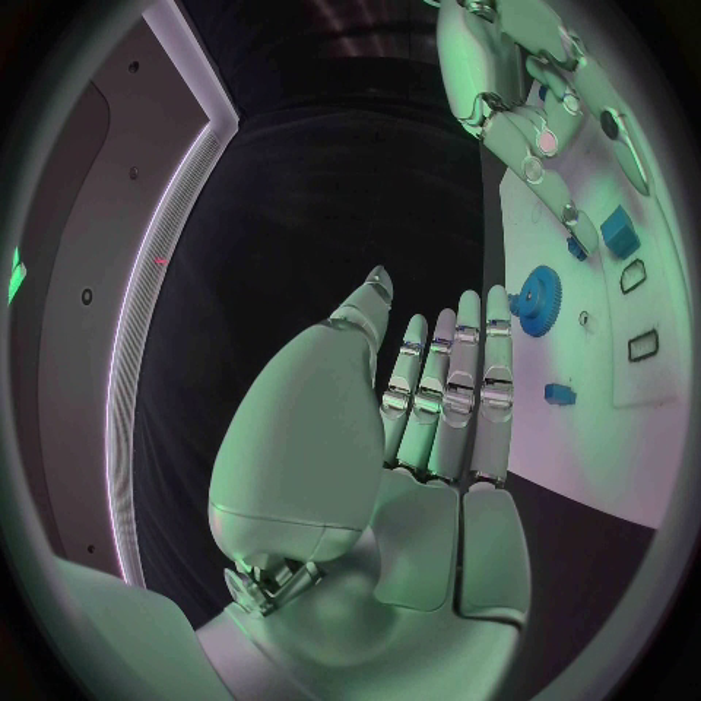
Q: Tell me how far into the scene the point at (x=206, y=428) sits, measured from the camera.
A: Around 62 cm.
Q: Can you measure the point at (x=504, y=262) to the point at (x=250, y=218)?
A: My estimate is 88 cm.
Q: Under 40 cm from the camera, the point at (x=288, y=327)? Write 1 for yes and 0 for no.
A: 0
